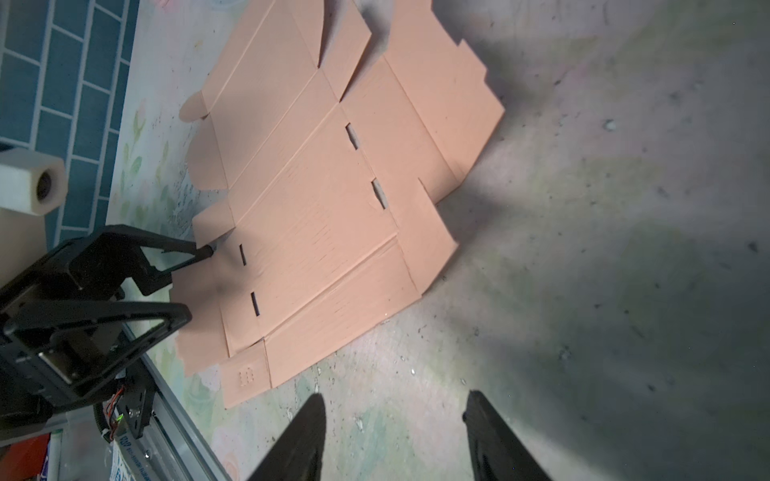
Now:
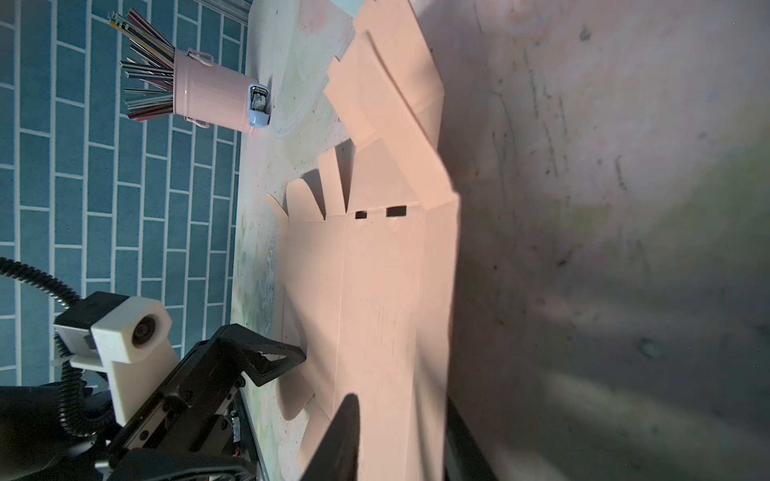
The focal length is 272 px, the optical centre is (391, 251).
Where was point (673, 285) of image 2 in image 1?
[625, 77]
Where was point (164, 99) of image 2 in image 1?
out of view
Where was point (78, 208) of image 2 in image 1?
out of view
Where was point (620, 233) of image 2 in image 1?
[597, 50]
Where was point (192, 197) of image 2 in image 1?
[44, 71]
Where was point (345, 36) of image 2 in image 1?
out of view
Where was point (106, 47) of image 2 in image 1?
out of view
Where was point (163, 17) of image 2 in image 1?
out of view
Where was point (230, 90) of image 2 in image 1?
out of view
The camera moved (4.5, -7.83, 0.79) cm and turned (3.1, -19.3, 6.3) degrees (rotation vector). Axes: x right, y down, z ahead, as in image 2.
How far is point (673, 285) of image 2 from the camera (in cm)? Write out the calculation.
Match in image 1: (625, 77)
Lens distortion: small, but non-square pixels can throw off triangulation
Depth ≈ 6.7 cm
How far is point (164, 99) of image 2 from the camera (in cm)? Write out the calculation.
Match in image 1: out of view, so can't triangulate
Depth ≈ 43.0 cm
